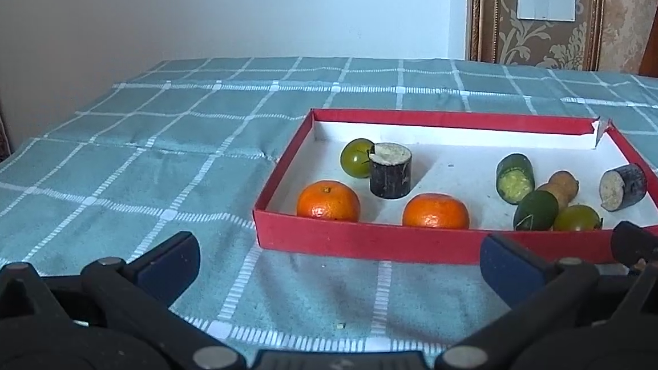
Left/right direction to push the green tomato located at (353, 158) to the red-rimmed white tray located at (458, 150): right.
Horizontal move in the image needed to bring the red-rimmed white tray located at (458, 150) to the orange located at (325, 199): left.
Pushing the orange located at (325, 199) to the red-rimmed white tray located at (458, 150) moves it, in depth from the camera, farther
